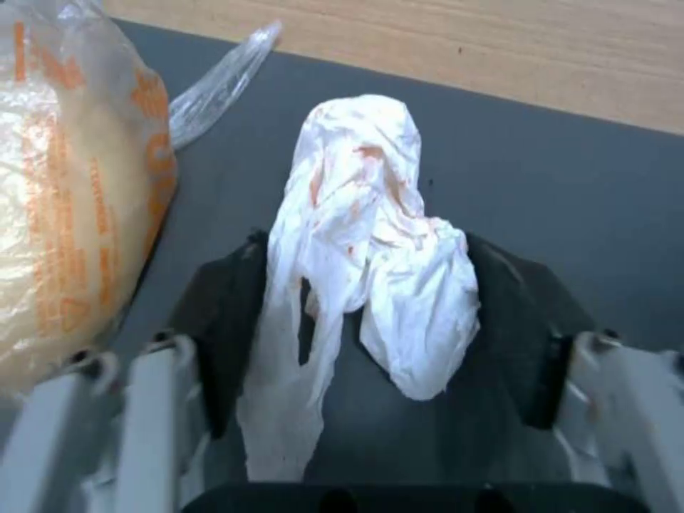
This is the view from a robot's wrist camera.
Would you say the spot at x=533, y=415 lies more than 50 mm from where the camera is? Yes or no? Yes.
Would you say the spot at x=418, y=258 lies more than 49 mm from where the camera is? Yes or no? Yes.
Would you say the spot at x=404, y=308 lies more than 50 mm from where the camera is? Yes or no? Yes.
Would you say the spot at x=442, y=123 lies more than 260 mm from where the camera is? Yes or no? No.
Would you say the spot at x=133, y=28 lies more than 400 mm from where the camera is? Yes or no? No.
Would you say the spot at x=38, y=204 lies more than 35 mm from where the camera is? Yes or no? Yes.
